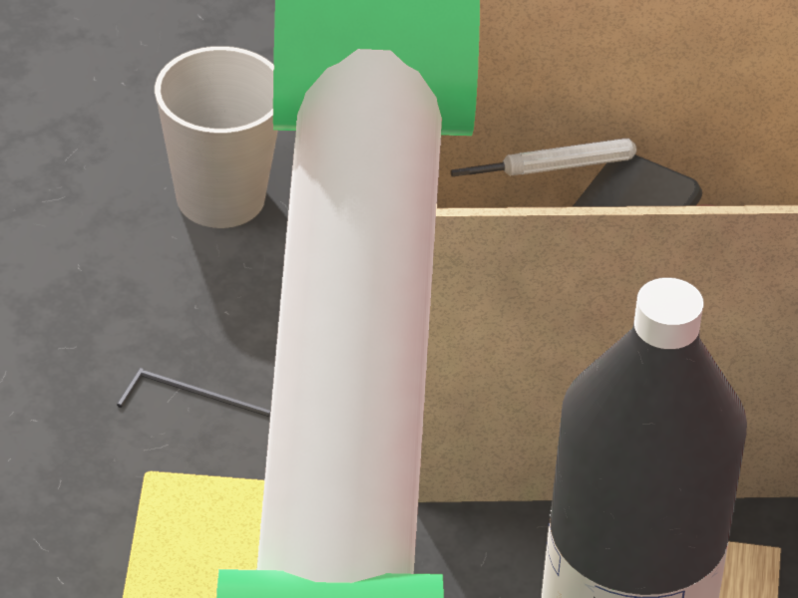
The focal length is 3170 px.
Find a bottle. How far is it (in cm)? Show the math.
Pixel: (646, 462)
Edge pixels: (560, 432), (742, 452)
Size in the image = sqrt((742 - 560)**2 + (452 - 432)**2) = 183 px
Actual size ~ 8.6 cm
Depth = focal length * actual size / size in the image = 3170 * 8.6 / 183 = 149.0 cm
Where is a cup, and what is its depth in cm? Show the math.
Pixel: (218, 133)
Edge pixels: (211, 47), (225, 228)
Size in the image = sqrt((225 - 211)**2 + (228 - 47)**2) = 182 px
Actual size ~ 10.9 cm
Depth = focal length * actual size / size in the image = 3170 * 10.9 / 182 = 189.9 cm
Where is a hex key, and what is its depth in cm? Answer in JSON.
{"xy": [190, 389], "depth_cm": 181.6}
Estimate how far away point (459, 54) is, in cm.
101.6
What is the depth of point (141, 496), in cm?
171.0
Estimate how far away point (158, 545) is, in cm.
168.4
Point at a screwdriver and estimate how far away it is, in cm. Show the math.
Pixel: (557, 158)
Edge pixels: (451, 173), (635, 147)
Size in the image = sqrt((635 - 451)**2 + (173 - 147)**2) = 186 px
Actual size ~ 10.9 cm
Depth = focal length * actual size / size in the image = 3170 * 10.9 / 186 = 185.8 cm
